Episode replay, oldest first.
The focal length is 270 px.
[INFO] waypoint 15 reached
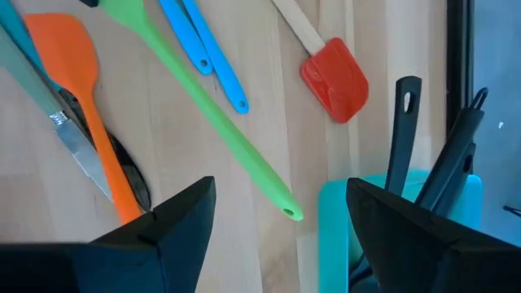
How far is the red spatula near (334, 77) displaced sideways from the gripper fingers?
7.4 cm right
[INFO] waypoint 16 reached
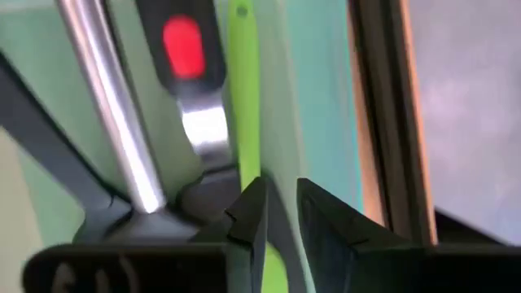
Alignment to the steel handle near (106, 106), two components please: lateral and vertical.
7.2 cm left; 3.3 cm up
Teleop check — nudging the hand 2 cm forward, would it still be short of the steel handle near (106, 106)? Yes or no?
no
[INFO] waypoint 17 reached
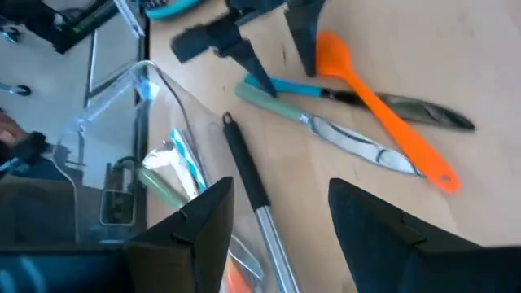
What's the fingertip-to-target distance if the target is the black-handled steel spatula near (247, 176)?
16.6 cm
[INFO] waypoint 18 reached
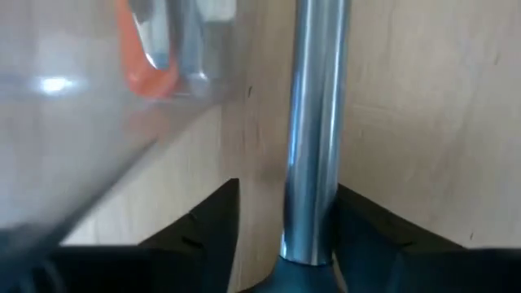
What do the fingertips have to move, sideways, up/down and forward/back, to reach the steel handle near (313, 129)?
0.6 cm right; 3.1 cm up; 1.7 cm back
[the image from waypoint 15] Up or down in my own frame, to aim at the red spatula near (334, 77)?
up
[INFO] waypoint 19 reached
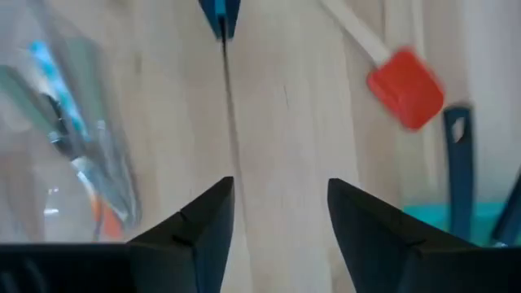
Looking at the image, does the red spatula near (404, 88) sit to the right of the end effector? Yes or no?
yes
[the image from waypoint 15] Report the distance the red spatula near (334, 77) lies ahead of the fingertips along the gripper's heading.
21.2 cm
